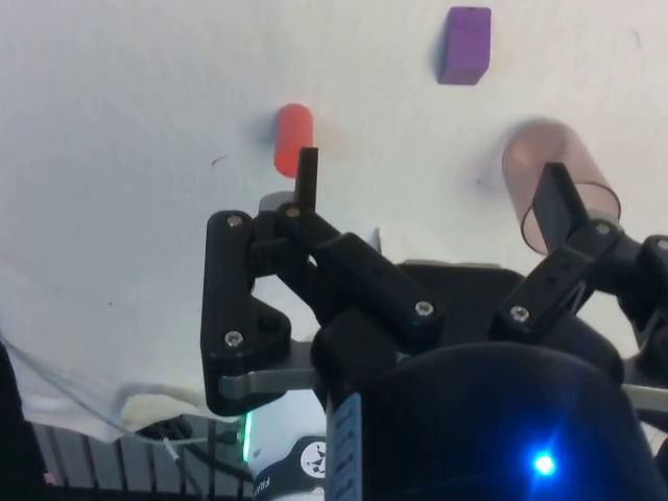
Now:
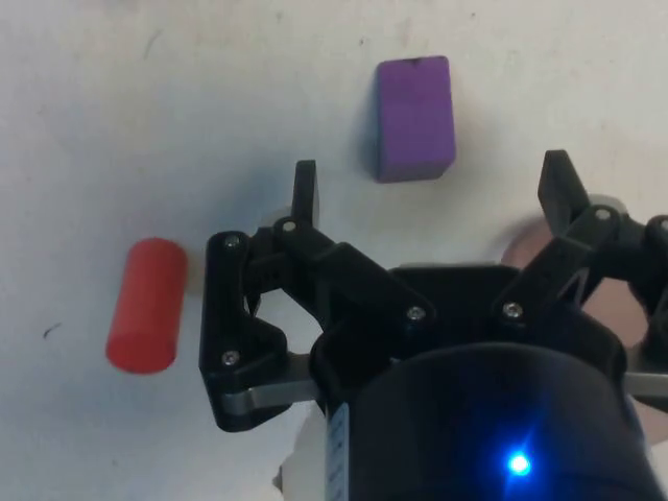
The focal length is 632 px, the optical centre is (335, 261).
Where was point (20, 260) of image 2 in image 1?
[213, 109]
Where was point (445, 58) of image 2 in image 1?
[489, 9]
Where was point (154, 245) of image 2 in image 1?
[297, 108]
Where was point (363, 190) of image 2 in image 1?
[428, 88]
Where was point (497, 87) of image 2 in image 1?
[517, 30]
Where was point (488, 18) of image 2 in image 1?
out of view
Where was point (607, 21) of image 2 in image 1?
out of view
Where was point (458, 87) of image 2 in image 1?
[495, 27]
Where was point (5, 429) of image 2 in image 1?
[165, 233]
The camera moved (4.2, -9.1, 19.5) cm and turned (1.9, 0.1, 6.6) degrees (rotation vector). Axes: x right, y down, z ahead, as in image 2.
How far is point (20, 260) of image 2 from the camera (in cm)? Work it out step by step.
In image 1: (213, 109)
Lens distortion: small
Corrected for the turn = (213, 109) rotated by (-1.9, -0.1, -6.6) degrees = (197, 146)
Shift in x = 197 - 20 = 177 px
Pixels from centre = 197 - 335 = -138 px
Depth = (focal length * move right - pixels from centre * move ahead) / shift = (632 * 4.2 - (-138) * 19.5) / 177 = (2654.4 - (-2691)) / 177 = 5345.4 / 177 = 30.2 cm
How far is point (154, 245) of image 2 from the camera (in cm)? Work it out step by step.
In image 1: (297, 108)
Lens distortion: small
Corrected for the turn = (297, 108) rotated by (-1.9, -0.1, -6.6) degrees = (280, 135)
Shift in x = 280 - 154 = 126 px
Pixels from centre = 280 - 335 = -55 px
Depth = (focal length * move right - pixels from centre * move ahead) / shift = (632 * 4.2 - (-55) * 19.5) / 126 = (2654.4 - (-1072.5)) / 126 = 3726.9 / 126 = 29.6 cm
